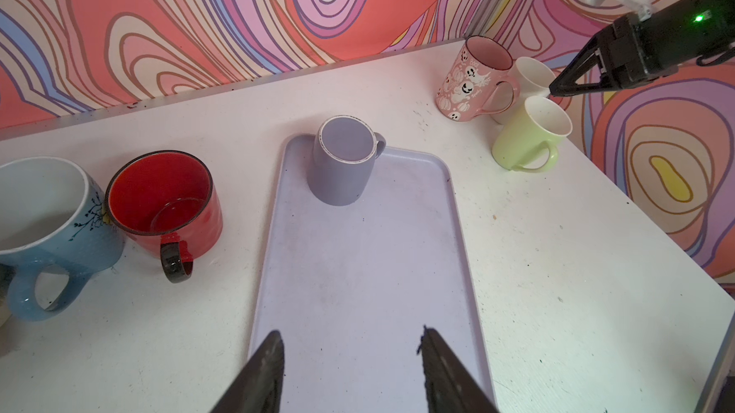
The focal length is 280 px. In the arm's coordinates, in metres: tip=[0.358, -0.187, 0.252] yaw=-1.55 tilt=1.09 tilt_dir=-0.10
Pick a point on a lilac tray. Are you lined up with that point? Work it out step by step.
Lilac tray: at (362, 272)
Where the gripper would land if lowered vertically: (300, 381)
Offset right in the picture ≈ 0.067 m
Offset up in the picture ≈ 0.109 m
Picture right, in the arm's axes = (cos(yaw), sin(yaw)) = (cos(-1.55), sin(-1.55)) = (0.021, -1.000)
Picture up, in the arm's axes = (-sin(yaw), cos(yaw)) = (1.000, 0.021)
Move = offset right × picture right + offset up × picture up = 0.067 × (0.021, -1.000) + 0.109 × (1.000, 0.021) = (0.110, -0.065) m
Target = tip + move = (0.358, -0.187) + (0.110, -0.065) = (0.468, -0.252) m
Distance to move = √(0.110² + (-0.065)²) = 0.128 m
Lined up (within 0.02 m)? 0.128 ≥ 0.02, so no
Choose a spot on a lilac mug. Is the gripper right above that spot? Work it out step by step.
Lilac mug: at (343, 165)
Where the gripper would land if lowered vertically: (300, 381)
Offset right in the picture ≈ 0.025 m
Offset up in the picture ≈ 0.198 m
Picture right, in the arm's axes = (cos(yaw), sin(yaw)) = (cos(-1.55), sin(-1.55)) = (0.021, -1.000)
Picture up, in the arm's axes = (-sin(yaw), cos(yaw)) = (1.000, 0.021)
Move = offset right × picture right + offset up × picture up = 0.025 × (0.021, -1.000) + 0.198 × (1.000, 0.021) = (0.199, -0.021) m
Target = tip + move = (0.358, -0.187) + (0.199, -0.021) = (0.557, -0.208) m
Distance to move = √(0.199² + (-0.021)²) = 0.200 m
Lined up (within 0.02 m)? 0.200 ≥ 0.02, so no
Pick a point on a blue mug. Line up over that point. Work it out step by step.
Blue mug: at (30, 220)
Where the gripper would land if lowered vertically: (300, 381)
Offset right in the picture ≈ -0.263 m
Offset up in the picture ≈ 0.116 m
Picture right, in the arm's axes = (cos(yaw), sin(yaw)) = (cos(-1.55), sin(-1.55)) = (0.021, -1.000)
Picture up, in the arm's axes = (-sin(yaw), cos(yaw)) = (1.000, 0.021)
Move = offset right × picture right + offset up × picture up = -0.263 × (0.021, -1.000) + 0.116 × (1.000, 0.021) = (0.110, 0.265) m
Target = tip + move = (0.358, -0.187) + (0.110, 0.265) = (0.468, 0.078) m
Distance to move = √(0.110² + 0.265²) = 0.287 m
Already lined up (within 0.02 m)? 0.287 ≥ 0.02, so no
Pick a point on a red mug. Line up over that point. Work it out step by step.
Red mug: at (163, 199)
Where the gripper would land if lowered vertically: (300, 381)
Offset right in the picture ≈ -0.176 m
Offset up in the picture ≈ 0.167 m
Picture right, in the arm's axes = (cos(yaw), sin(yaw)) = (cos(-1.55), sin(-1.55)) = (0.021, -1.000)
Picture up, in the arm's axes = (-sin(yaw), cos(yaw)) = (1.000, 0.021)
Move = offset right × picture right + offset up × picture up = -0.176 × (0.021, -1.000) + 0.167 × (1.000, 0.021) = (0.163, 0.180) m
Target = tip + move = (0.358, -0.187) + (0.163, 0.180) = (0.521, -0.007) m
Distance to move = √(0.163² + 0.180²) = 0.243 m
Already lined up (within 0.02 m)? 0.243 ≥ 0.02, so no
